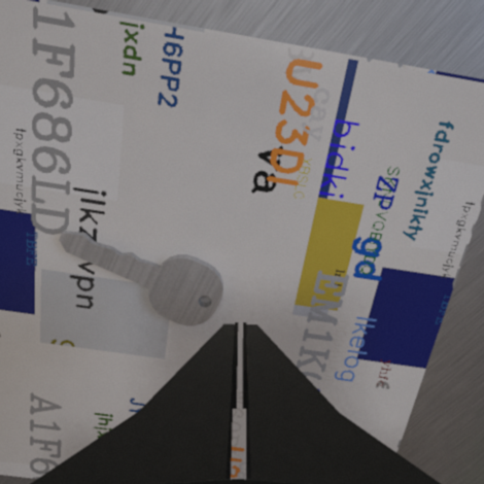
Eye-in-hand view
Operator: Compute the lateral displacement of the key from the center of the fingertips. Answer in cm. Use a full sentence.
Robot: The left/right gap between the gripper fingers and the key measures 2.3 cm to the left.
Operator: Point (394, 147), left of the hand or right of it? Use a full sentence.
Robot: Measured against the claw, point (394, 147) lies right.
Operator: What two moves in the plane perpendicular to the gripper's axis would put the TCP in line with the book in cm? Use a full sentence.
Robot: Aligning the claw with the book in the end effector's frame takes 2.3 cm to the left and 2.5 cm up.
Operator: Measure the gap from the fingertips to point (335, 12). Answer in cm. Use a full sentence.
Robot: From the fingertips, the distance to point (335, 12) comes to 10.5 cm.
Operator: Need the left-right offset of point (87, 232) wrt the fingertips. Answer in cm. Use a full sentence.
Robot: Laterally, point (87, 232) lies away from the gripper tips by 4.5 cm to the left.
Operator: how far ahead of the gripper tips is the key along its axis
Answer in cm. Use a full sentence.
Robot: In the pointing direction, the distance still to close between the jaws and the key is 4.3 cm.
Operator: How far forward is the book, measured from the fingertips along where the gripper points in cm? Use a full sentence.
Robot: Along where the gripper points, the separation between its tips and the book is 4.6 cm.
